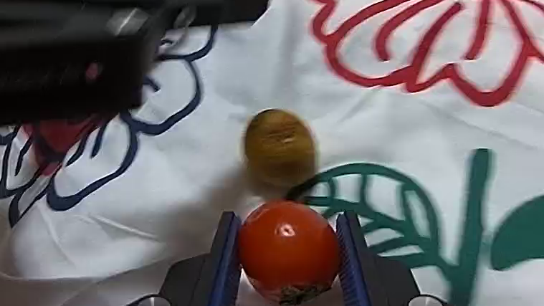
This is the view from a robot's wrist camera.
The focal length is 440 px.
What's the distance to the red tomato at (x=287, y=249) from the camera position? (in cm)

11 centimetres

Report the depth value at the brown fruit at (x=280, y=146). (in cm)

15 centimetres

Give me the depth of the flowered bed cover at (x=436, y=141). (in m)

0.15 metres

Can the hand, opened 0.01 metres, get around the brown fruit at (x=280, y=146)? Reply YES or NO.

NO

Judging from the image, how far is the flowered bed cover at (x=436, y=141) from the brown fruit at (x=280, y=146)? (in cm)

6 centimetres

